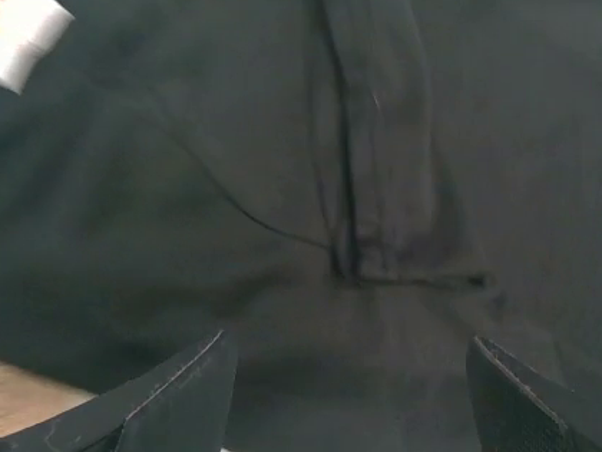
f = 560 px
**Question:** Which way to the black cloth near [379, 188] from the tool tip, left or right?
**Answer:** Right.

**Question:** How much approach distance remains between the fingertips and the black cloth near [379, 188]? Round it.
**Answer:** 9 centimetres.

